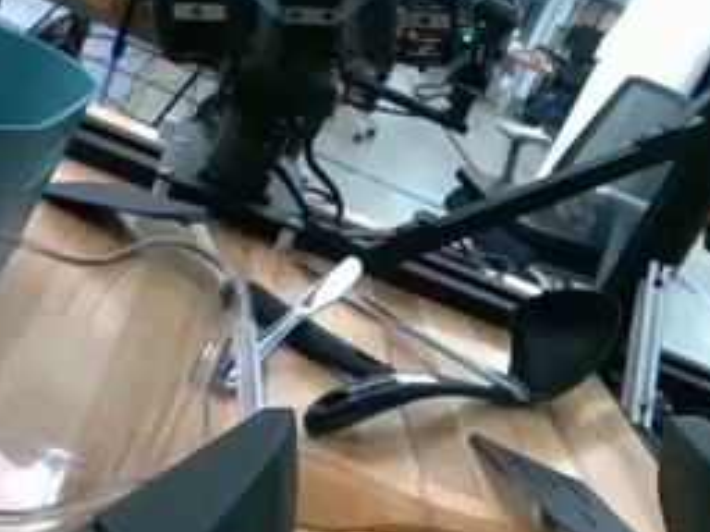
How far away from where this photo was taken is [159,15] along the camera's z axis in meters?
0.575

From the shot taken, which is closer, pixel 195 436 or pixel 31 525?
pixel 31 525

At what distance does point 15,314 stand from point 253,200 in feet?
1.153

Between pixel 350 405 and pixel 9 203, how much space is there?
0.667ft

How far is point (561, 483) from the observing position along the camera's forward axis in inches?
21.20

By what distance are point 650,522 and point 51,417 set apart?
1.238 ft

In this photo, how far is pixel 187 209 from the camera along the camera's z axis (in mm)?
709

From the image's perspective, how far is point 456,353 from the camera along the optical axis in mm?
720

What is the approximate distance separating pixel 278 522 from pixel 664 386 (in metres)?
0.907

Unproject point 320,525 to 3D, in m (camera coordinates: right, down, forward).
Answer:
(-0.015, 0.117, 0.399)

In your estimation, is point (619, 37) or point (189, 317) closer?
point (189, 317)

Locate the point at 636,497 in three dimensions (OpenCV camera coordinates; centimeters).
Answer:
(19.1, 15.7, 59.1)

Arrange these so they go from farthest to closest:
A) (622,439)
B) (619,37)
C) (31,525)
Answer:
(619,37) > (622,439) > (31,525)

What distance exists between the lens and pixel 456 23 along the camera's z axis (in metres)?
0.571

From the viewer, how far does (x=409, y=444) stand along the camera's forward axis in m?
0.508

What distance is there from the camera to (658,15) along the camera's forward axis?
166.97 inches

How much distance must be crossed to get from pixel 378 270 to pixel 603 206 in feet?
0.795

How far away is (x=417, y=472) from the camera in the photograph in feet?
1.582

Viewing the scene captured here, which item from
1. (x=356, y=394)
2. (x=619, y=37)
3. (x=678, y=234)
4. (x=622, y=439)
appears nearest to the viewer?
(x=356, y=394)

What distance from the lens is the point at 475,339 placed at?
796mm

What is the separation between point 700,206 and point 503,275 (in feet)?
0.693

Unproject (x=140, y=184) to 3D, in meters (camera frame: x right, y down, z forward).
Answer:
(-0.185, -0.070, 0.792)

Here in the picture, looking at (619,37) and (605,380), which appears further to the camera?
(619,37)
